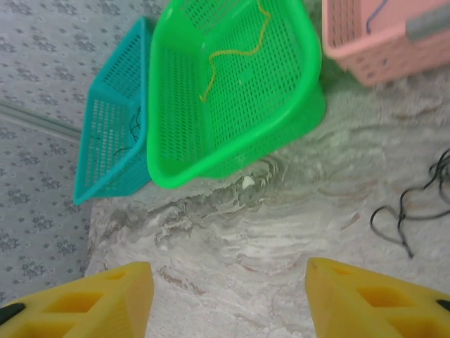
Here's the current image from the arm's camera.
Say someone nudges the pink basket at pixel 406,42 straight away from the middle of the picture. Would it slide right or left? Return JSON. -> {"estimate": "right"}
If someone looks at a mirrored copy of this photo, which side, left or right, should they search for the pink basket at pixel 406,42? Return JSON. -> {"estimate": "left"}
